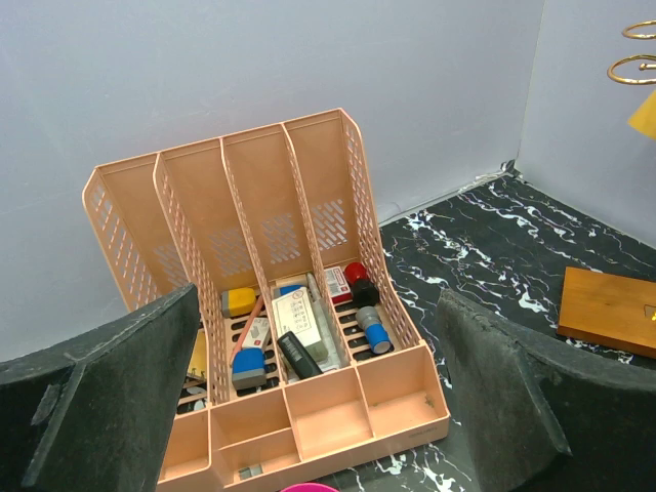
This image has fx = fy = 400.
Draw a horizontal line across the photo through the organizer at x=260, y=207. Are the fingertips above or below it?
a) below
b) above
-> a
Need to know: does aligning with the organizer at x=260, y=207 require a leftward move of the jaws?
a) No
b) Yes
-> b
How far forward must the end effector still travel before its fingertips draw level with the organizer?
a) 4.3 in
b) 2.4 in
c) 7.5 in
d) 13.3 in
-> d
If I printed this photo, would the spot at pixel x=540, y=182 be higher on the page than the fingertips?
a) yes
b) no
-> a
